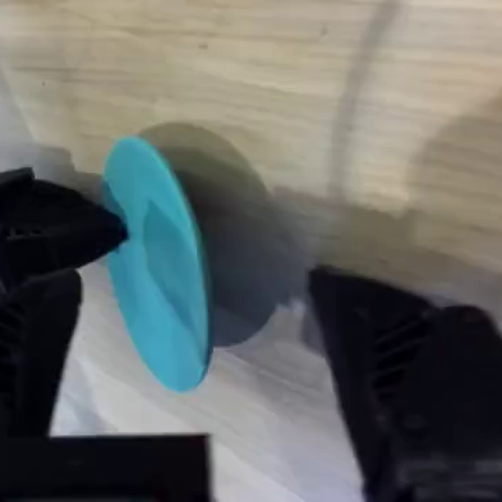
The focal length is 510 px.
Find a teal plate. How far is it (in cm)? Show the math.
Position in the image: (155, 264)
Opposite edges: (133, 137), (180, 391)
Apparent size = sqrt((180 - 133)^2 + (391 - 137)^2) = 258 px
True size ≈ 11.0 cm
Distance = focal length * true size / apparent size = 510 * 11.0 / 258 = 21.7 cm
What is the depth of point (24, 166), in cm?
30.7
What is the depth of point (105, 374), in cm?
33.5
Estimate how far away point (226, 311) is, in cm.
24.6
